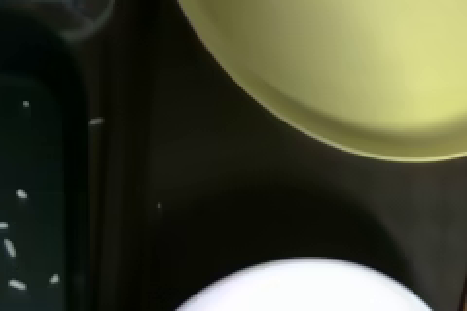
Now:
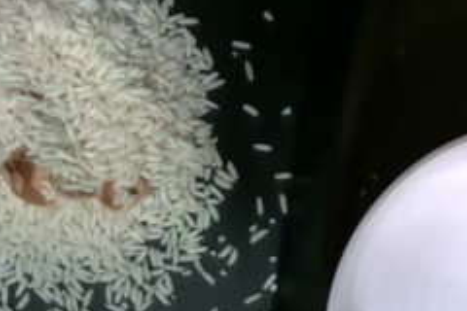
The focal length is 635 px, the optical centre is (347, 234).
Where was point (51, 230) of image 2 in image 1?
out of view
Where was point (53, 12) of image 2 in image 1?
out of view
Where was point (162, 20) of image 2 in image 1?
out of view
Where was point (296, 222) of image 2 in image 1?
out of view
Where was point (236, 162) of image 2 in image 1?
out of view
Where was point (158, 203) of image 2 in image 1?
out of view
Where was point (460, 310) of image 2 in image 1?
out of view
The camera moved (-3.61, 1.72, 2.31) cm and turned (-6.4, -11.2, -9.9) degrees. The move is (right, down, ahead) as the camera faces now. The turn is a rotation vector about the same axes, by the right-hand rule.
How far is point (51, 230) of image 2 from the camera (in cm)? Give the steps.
Same point in image 1: out of view, so can't triangulate
Depth by eye: about 20.0 cm
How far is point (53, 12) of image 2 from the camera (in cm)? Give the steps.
Same point in image 1: out of view, so can't triangulate
Depth by eye: about 19.2 cm
